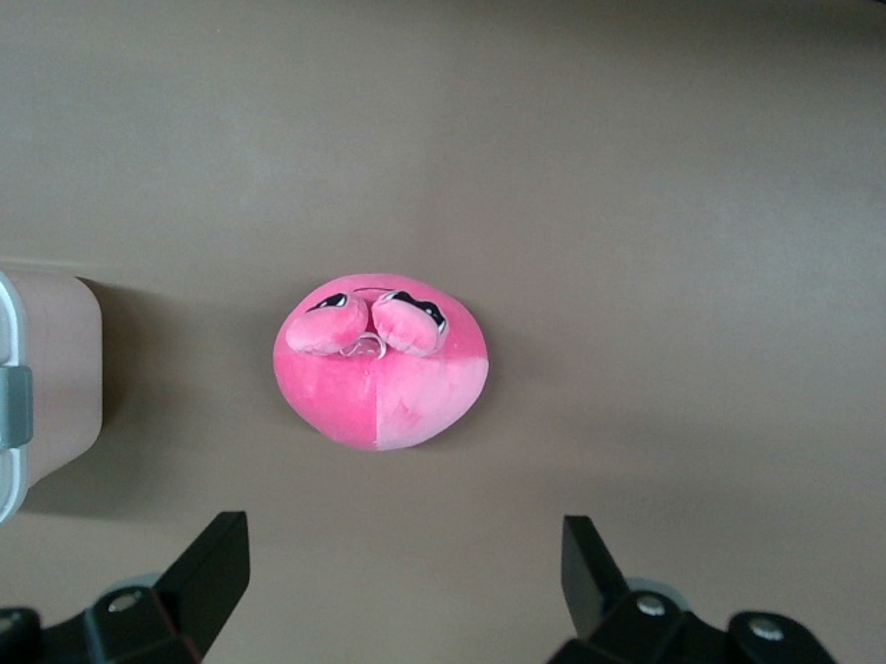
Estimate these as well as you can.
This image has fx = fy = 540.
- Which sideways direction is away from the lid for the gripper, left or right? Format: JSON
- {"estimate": "right"}
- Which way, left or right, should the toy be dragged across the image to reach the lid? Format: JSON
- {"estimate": "left"}
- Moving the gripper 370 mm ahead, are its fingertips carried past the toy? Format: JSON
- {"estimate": true}
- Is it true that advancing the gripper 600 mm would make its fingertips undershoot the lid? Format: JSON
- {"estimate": false}
